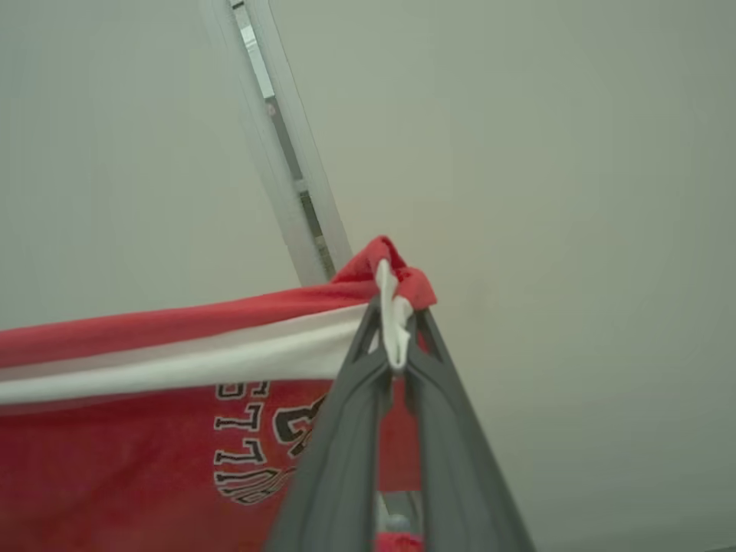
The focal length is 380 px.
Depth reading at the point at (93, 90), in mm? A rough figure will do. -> about 533 millimetres
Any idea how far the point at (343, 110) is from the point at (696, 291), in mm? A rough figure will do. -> about 482 millimetres
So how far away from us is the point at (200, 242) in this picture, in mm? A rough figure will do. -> about 550 millimetres
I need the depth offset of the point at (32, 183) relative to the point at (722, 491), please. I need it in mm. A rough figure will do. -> about 129 millimetres
